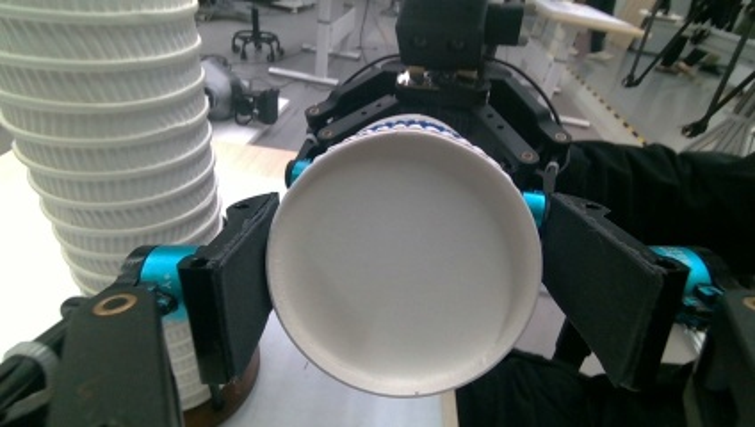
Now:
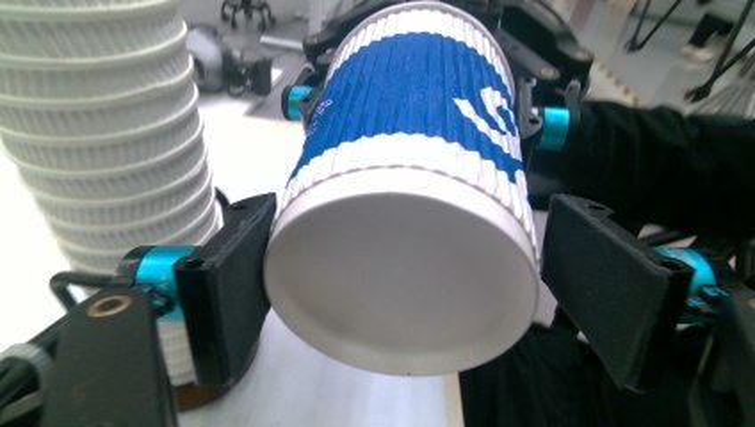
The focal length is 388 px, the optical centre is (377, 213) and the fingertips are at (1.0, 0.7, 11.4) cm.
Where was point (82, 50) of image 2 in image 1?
[112, 96]
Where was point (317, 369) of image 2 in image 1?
[317, 395]
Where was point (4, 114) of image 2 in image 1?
[36, 151]
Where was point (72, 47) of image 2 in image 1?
[103, 93]
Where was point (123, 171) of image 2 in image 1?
[139, 203]
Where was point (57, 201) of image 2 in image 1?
[75, 230]
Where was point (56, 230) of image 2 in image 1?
[71, 256]
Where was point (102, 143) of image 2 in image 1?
[122, 177]
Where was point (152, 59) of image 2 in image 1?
[172, 102]
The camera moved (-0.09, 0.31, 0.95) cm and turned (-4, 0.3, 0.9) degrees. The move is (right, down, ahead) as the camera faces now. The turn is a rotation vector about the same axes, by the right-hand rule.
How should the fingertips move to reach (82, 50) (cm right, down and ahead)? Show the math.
In image 1: (112, 96)
Lens distortion: small
Without the rotation = (112, 96) rotated by (4, -0.3, -0.9) degrees = (101, 70)
Shift in y = 70 − 50 = 20 px
Pixels from centre = 70 − 213 = -143 px
Depth = (focal length × move down − pixels from centre × move ahead) ÷ shift = (388 × 0.31 − (-143) × 0.95) ÷ 20 = (120.28 − (-135.85)) ÷ 20 = 256.13 ÷ 20 = 12.8 cm
Right of the camera ≈ -9.9 cm
Down from the camera ≈ -5.4 cm
Offset = (right, down, depth) − fingertips = (-9.9, -5.4, 12.8) − (1.0, 0.7, 11.4) = (-10.9, -6.1, 1.4) cm
Between the fingers? no
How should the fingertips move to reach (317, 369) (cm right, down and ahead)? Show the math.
In image 1: (317, 395)
Lens distortion: small
Without the rotation = (317, 395) rotated by (4, -0.3, -0.9) degrees = (319, 364)
Shift in y = 364 − 369 = -5 px, too small to triangulate
Estimated depth ≈ 29.8 cm
Right of the camera = (x − centre x) × depth ÷ focal length = (317 − 377) × 29.8 ÷ 388 = -4.6 cm
Down from the camera = (y − centre y) × depth ÷ focal length = (369 − 213) × 29.8 ÷ 388 = 12.0 cm
Offset = (right, down, depth) − fingertips = (-4.6, 12.0, 29.8) − (1.0, 0.7, 11.4) = (-5.6, 11.3, 18.4) cm
Between the fingers? no
